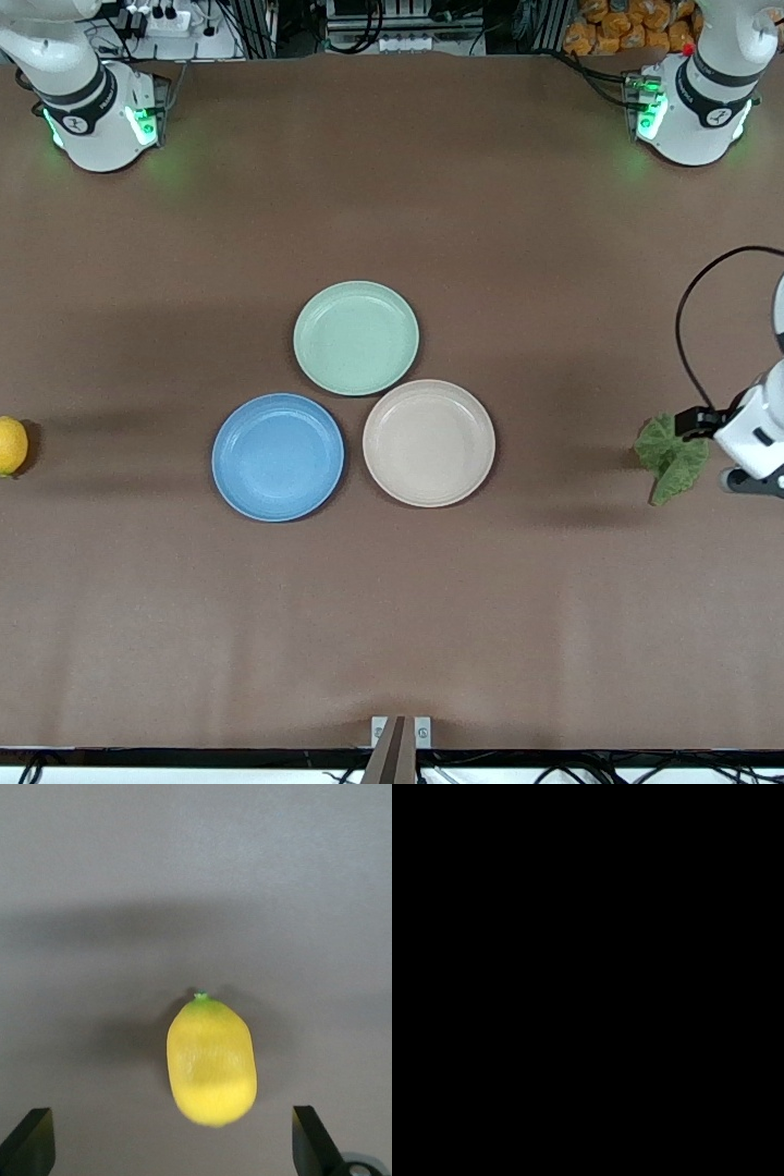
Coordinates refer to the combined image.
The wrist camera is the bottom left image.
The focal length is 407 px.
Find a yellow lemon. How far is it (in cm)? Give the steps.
Pixel: (212, 1063)
Endpoints: (202, 991), (219, 1126)
Size in pixels = √((219 − 202)² + (1126 − 991)²) = 136 px
Real size ≈ 9.2 cm
Depth = focal length × real size ÷ size in pixels = 407 × 9.2 ÷ 136 = 27.5 cm
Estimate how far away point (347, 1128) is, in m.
0.322
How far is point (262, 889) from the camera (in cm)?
28.8
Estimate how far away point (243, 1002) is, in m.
0.305
